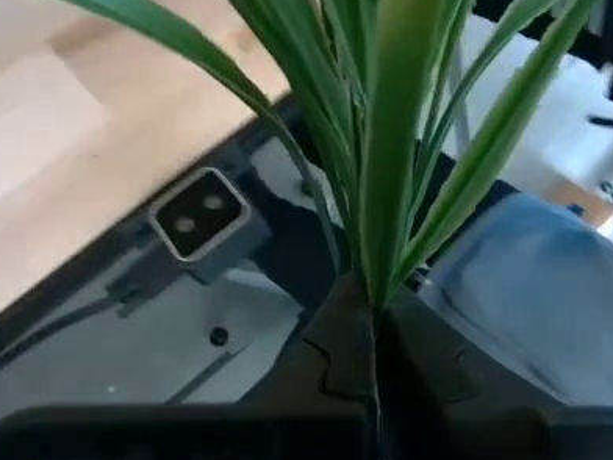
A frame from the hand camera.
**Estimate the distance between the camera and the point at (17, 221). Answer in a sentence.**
Measured from the camera, the point at (17, 221) is 24.1 centimeters away.

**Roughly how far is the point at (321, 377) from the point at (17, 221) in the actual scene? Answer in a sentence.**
In the real scene, the point at (321, 377) and the point at (17, 221) are separated by 22.4 centimeters, point to point.

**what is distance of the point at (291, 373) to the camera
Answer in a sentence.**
Seen from the camera, the point at (291, 373) lies at a depth of 6.6 centimeters.

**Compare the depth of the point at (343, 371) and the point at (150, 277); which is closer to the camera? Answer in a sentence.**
When the point at (343, 371) and the point at (150, 277) are compared by distance to the camera, the closer is the point at (343, 371).

